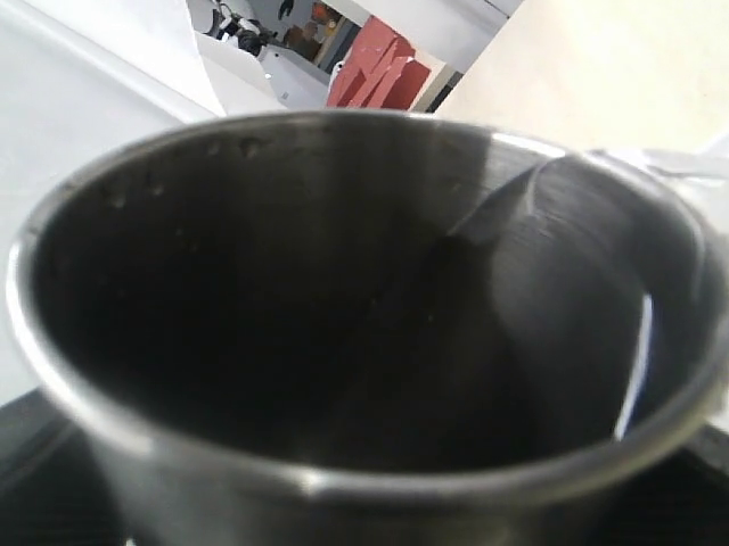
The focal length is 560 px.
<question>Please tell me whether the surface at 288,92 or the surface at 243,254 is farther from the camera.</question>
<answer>the surface at 288,92</answer>
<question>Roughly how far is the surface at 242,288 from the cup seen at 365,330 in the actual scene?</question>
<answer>1.4 inches</answer>
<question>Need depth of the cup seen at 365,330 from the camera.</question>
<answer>5.8 inches</answer>
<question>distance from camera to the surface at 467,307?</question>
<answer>5.4 inches</answer>
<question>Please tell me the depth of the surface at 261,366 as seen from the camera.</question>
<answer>5.6 inches</answer>
